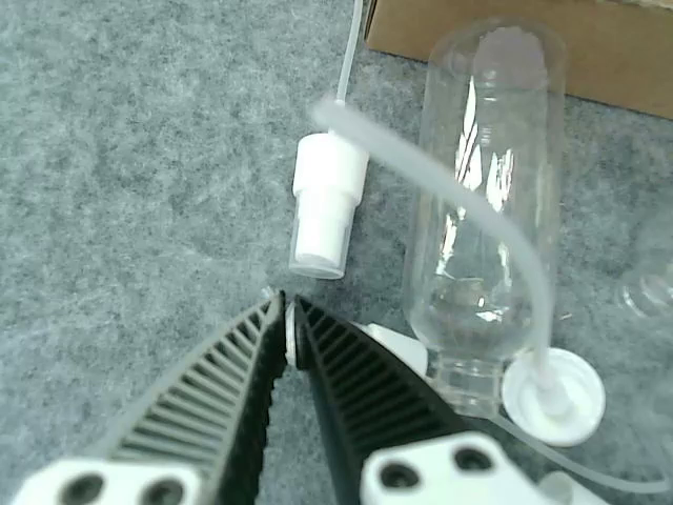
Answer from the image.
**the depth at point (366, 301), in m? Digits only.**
0.161

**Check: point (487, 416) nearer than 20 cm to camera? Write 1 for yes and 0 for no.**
1

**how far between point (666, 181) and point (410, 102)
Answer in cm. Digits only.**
10.3

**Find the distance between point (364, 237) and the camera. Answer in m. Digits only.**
0.168

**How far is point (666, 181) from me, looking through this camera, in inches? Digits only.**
7.2

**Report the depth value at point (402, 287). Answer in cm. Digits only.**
16.4

